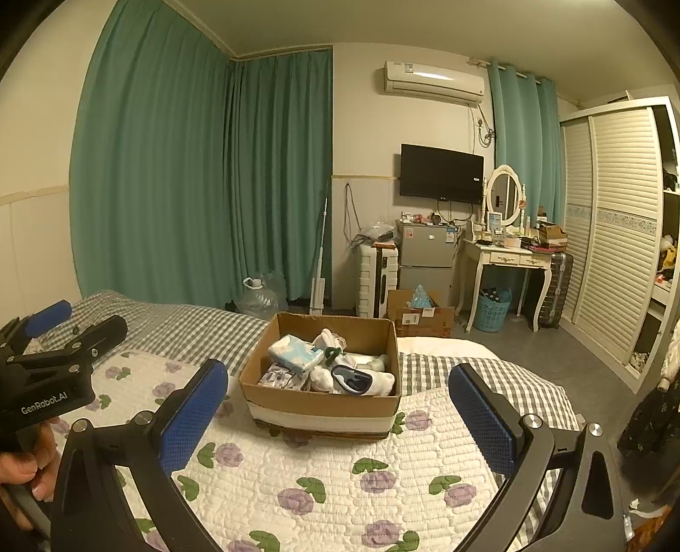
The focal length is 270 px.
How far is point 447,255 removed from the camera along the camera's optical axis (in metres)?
1.815

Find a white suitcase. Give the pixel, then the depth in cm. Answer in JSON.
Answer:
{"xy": [376, 280], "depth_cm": 183.4}

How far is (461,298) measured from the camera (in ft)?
6.950

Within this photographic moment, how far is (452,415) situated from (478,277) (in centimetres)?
165.0

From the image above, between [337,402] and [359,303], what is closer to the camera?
[337,402]

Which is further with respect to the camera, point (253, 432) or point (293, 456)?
point (253, 432)

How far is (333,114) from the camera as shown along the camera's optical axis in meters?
1.936

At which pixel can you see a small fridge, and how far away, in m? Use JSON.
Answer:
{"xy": [426, 259], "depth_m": 1.815}

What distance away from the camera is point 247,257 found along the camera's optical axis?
2292 millimetres

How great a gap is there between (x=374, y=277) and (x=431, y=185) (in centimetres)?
90.0

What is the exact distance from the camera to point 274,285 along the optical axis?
7.049ft

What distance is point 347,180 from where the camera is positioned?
207.3 centimetres

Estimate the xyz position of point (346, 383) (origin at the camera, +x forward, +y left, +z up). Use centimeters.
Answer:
(30.6, -0.7, -13.1)

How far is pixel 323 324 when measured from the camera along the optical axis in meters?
0.476

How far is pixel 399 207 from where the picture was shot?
2.078 meters

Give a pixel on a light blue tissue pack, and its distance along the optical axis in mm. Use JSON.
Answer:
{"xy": [294, 351], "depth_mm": 381}

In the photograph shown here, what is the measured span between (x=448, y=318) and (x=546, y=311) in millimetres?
1176

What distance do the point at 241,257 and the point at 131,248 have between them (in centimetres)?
123.3

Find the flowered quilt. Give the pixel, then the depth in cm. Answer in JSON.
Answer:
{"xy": [322, 478], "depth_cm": 28.5}

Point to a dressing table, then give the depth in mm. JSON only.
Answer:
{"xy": [507, 264], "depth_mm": 1702}

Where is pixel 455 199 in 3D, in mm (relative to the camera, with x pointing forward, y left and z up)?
(1981, -948, 639)

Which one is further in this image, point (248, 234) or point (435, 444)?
point (248, 234)

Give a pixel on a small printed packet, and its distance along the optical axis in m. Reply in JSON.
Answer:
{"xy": [278, 377], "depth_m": 0.354}
